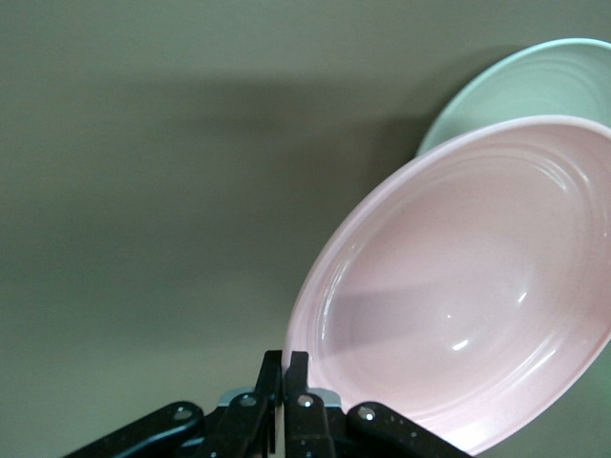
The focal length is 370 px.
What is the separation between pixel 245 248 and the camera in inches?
11.60

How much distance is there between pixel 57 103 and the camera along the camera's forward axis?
0.222m

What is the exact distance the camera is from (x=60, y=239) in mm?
267

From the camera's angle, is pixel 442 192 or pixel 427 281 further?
pixel 427 281

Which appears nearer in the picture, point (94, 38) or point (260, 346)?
point (94, 38)

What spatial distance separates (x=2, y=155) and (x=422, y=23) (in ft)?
0.910

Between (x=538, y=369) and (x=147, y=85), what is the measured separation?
0.278 m

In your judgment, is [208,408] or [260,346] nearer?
[260,346]

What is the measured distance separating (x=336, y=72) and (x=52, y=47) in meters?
0.165

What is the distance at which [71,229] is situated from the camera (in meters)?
0.264

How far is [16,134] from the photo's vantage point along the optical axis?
0.743 ft

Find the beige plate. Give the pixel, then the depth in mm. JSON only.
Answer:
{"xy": [534, 82], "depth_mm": 245}

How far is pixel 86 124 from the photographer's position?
0.755 ft

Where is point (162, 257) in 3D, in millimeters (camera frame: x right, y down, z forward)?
(-113, 19, 287)

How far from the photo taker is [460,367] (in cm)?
19.5

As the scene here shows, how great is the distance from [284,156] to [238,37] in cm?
7.9

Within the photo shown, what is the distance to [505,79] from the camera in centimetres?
23.8

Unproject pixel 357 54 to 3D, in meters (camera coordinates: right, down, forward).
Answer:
(0.031, -0.114, 0.234)
